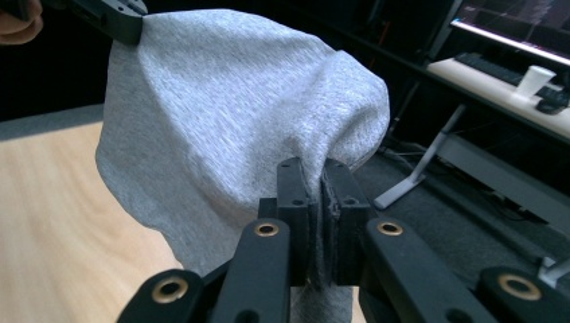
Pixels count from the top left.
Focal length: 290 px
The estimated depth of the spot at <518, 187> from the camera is 1.371 metres.
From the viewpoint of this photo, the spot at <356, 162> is 0.133 metres away.
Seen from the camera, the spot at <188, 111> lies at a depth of 0.176 metres.
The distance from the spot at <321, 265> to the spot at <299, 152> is 0.045 metres.
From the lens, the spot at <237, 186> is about 0.149 metres away.
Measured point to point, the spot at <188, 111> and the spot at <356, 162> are 0.105 metres apart.
